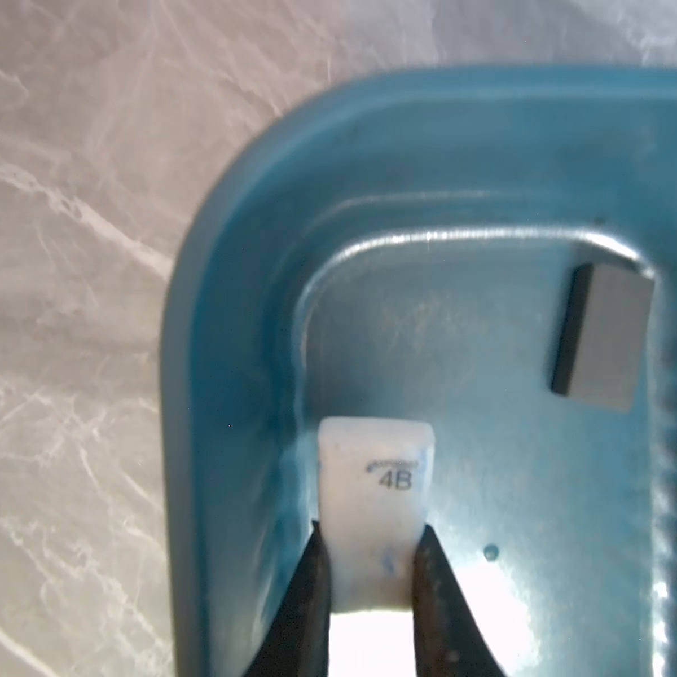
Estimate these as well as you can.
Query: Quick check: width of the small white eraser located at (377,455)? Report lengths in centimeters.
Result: 2.3 cm
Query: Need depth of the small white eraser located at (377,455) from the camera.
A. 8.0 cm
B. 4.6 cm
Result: A.
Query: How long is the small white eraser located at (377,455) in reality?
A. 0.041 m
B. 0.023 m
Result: A.
